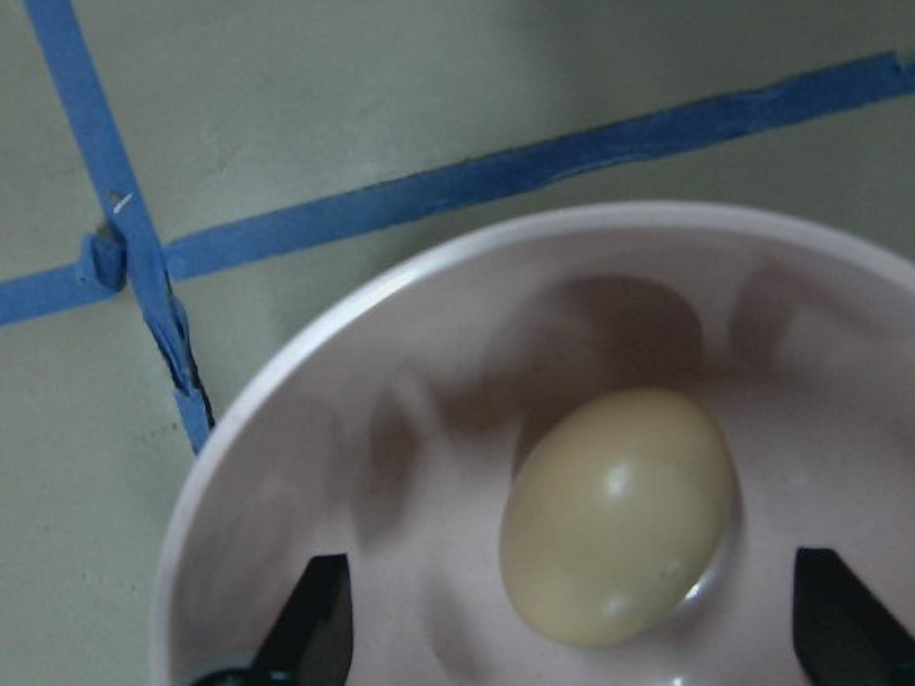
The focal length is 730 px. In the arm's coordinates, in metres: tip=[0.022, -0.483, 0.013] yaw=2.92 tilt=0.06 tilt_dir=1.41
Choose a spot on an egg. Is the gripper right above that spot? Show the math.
Egg: at (620, 503)
Spot straight below the gripper: (566, 572)
Gap right in the picture ~ 0.009 m
Gap up in the picture ~ 0.023 m
Picture right, in the arm's axes = (cos(yaw), sin(yaw)) = (cos(2.92), sin(2.92)) = (-0.976, 0.220)
Picture up, in the arm's axes = (-sin(yaw), cos(yaw)) = (-0.220, -0.976)
Move = gap right * picture right + gap up * picture up = 0.009 * (-0.976, 0.220) + 0.023 * (-0.220, -0.976) = (-0.014, -0.020) m
New position = tip + move = (0.022, -0.483) + (-0.014, -0.020) = (0.008, -0.503) m
Length of the move = sqrt((-0.014)**2 + (-0.020)**2) = 0.024 m
Lined up (within 0.02 m)? 0.024 >= 0.02, so no
